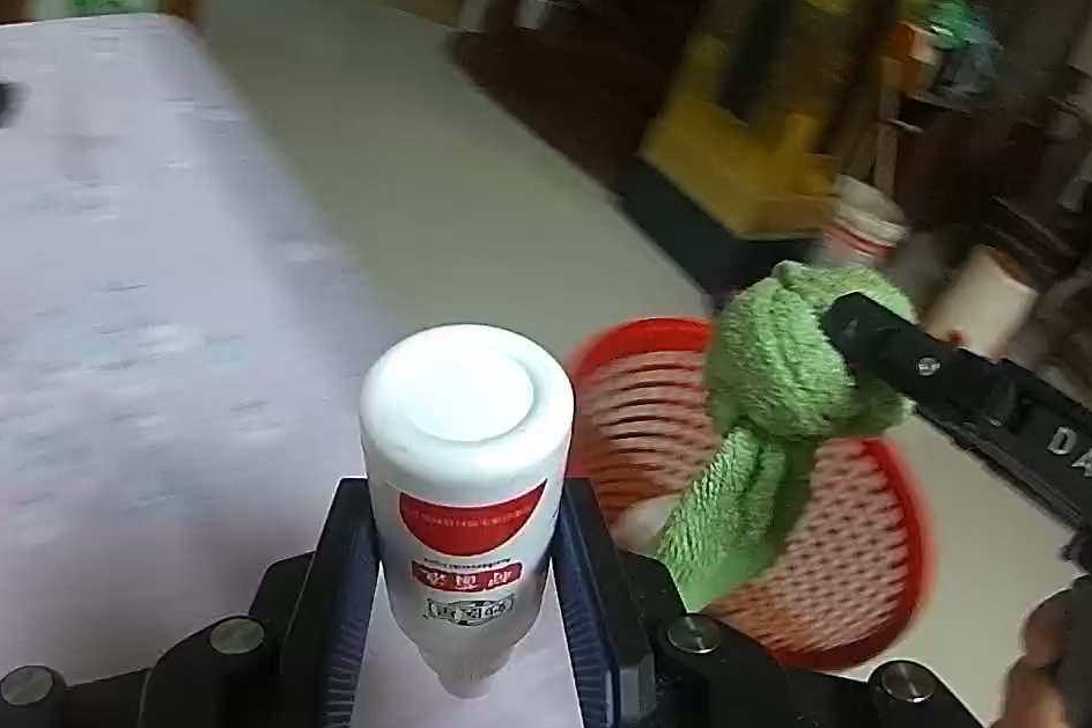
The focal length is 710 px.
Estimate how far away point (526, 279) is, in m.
1.85
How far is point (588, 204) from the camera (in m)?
2.27
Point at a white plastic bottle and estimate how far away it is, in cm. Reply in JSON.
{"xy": [467, 458], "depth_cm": 9.1}
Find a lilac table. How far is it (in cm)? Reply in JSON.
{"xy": [101, 264], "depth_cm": 35.0}
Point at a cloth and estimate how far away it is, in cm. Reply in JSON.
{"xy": [783, 389], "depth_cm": 19.1}
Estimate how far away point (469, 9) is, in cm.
320.3
